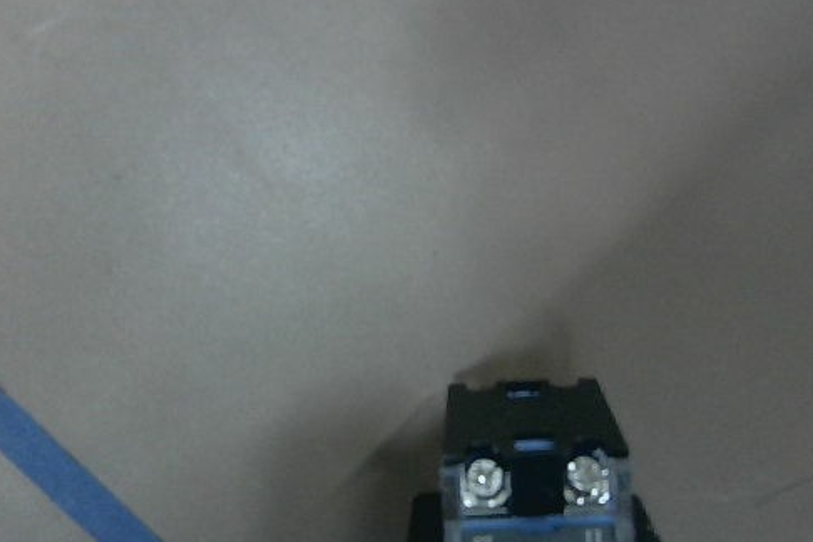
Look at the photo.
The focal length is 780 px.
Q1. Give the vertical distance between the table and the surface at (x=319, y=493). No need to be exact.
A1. Approximately 0 inches

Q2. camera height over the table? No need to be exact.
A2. Approximately 6 inches

